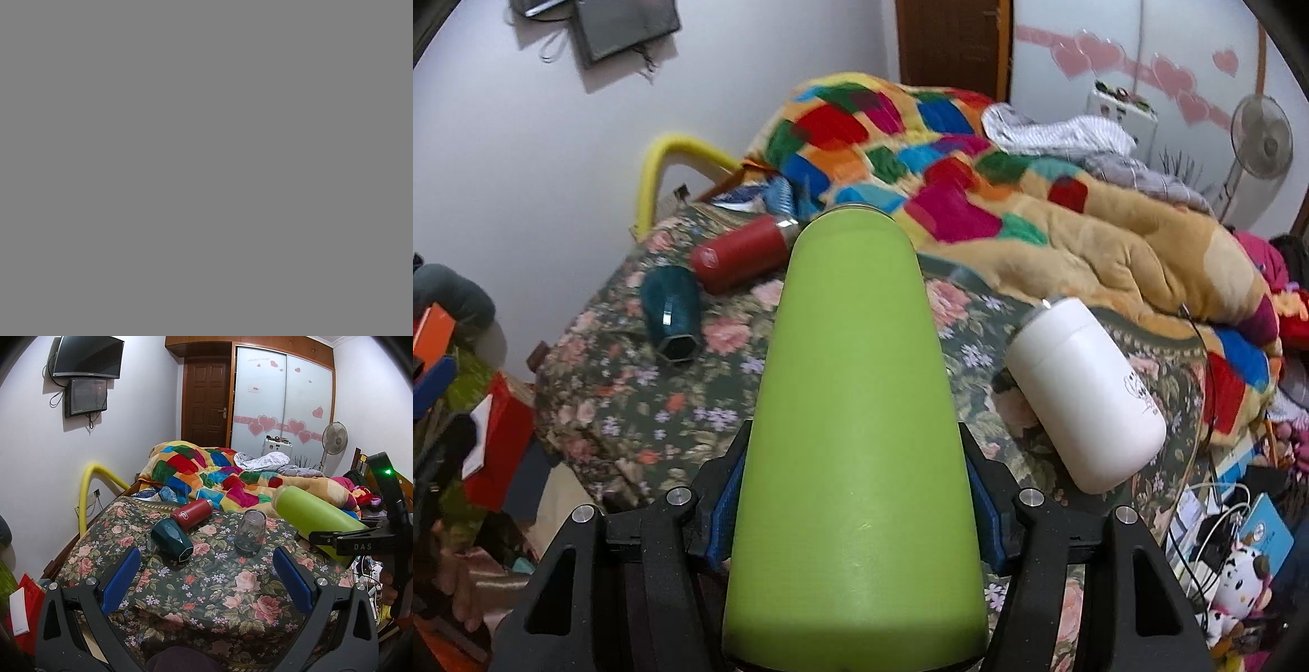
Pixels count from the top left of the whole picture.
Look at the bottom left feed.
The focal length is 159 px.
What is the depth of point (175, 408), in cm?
251.8
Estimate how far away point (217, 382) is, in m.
2.201
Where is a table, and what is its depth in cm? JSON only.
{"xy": [206, 594], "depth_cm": 27.7}
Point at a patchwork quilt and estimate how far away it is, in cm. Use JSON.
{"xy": [206, 471], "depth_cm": 97.7}
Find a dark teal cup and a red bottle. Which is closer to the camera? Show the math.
Dark teal cup: pixel (171, 540), depth ~ 32.4 cm
Red bottle: pixel (192, 513), depth ~ 41.7 cm
Compare the depths: 32.4 < 41.7
Closer to the camera: dark teal cup
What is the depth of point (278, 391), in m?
1.629
